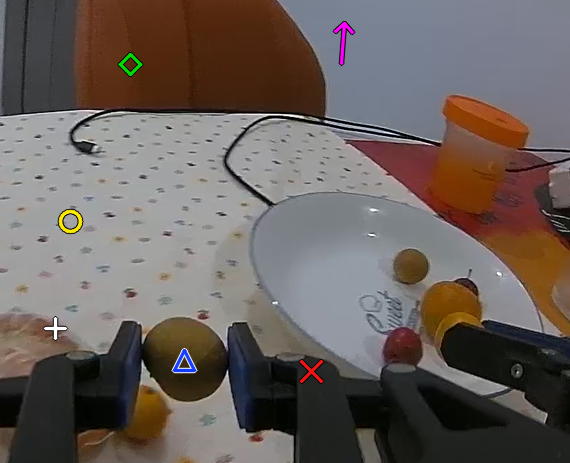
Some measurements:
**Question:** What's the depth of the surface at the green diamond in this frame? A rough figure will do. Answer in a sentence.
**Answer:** Its depth is about 594 millimetres.

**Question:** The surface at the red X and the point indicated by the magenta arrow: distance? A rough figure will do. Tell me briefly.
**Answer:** About 1400 millimetres apart.

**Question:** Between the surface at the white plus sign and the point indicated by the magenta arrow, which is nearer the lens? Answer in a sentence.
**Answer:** The surface at the white plus sign sits closer.

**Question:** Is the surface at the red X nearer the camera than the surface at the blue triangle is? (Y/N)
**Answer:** Y

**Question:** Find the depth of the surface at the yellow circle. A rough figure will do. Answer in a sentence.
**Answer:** The depth is 341 millimetres.

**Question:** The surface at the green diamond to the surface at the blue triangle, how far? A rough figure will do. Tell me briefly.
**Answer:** Around 547 millimetres.

